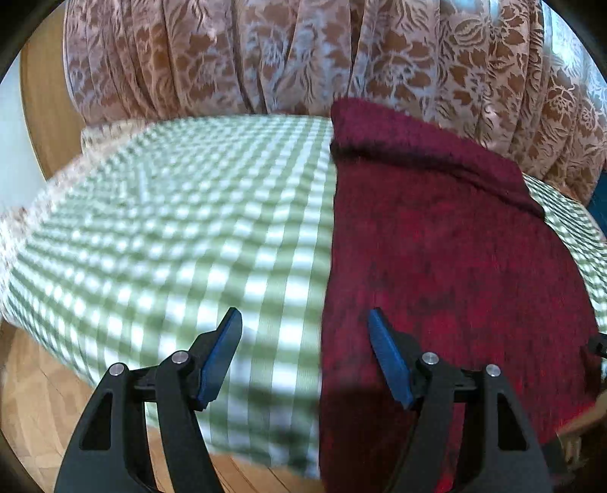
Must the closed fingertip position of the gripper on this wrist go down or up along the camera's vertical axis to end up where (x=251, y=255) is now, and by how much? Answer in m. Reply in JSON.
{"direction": "up", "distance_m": 0.034}

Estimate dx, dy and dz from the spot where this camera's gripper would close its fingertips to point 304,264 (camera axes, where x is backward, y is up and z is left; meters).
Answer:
(-0.033, 0.027, -0.002)

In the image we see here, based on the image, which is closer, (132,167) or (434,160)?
(434,160)

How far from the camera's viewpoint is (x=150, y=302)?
5.58 inches

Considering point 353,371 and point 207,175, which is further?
point 207,175

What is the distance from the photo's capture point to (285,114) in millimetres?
468

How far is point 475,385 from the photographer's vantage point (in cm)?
5.6

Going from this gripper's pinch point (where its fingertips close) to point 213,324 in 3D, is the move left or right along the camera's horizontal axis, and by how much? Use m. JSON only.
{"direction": "left", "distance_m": 0.056}

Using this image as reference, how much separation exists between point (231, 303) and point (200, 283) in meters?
0.03

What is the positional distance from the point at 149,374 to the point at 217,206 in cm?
19.0

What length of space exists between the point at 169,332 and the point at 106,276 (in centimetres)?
9.8

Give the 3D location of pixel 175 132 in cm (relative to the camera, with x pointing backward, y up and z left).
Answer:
(-42.4, 27.7, 29.2)

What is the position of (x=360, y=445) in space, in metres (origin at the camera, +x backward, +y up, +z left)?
(-0.082, -0.093, -0.028)

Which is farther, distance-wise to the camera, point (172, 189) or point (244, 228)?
point (172, 189)

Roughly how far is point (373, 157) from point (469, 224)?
0.502ft

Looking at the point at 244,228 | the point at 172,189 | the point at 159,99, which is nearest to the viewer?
the point at 244,228

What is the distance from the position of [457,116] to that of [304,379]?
0.65 metres

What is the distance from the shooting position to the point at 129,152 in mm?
379

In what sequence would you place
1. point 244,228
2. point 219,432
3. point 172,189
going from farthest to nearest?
point 172,189
point 244,228
point 219,432

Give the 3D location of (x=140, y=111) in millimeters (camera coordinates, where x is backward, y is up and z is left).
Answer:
(-488, 441, 500)

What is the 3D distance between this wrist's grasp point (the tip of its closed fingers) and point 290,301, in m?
0.01

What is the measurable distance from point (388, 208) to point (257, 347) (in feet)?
0.52

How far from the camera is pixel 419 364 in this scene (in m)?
0.07

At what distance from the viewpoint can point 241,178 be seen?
0.27m

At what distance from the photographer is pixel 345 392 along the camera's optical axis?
0.326 ft

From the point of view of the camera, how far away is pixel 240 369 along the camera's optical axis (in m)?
0.12

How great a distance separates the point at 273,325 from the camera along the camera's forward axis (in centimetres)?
13.4
